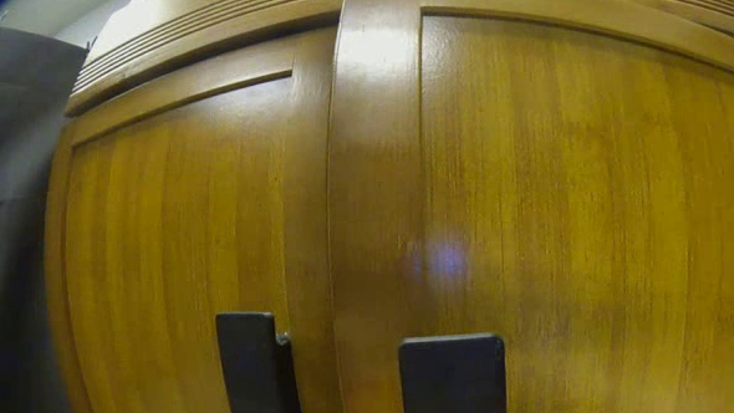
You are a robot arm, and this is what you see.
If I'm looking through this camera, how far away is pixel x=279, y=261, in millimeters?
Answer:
191 millimeters
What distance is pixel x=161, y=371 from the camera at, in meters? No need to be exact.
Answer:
0.20 meters
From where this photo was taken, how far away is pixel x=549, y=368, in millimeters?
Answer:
138 millimeters
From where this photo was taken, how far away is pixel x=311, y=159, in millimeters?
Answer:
194 millimeters
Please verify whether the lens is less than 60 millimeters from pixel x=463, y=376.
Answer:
No
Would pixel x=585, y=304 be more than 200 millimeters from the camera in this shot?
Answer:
No
